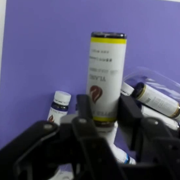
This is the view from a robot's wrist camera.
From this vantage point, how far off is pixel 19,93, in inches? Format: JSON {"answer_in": 12.9}
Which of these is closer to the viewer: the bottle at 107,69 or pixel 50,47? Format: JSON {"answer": "bottle at 107,69"}
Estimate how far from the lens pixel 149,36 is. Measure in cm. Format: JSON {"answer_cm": 33.4}
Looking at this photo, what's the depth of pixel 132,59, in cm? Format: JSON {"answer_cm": 33.7}
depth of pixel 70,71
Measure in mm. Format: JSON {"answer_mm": 330}
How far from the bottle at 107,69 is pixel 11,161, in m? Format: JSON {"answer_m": 0.088}
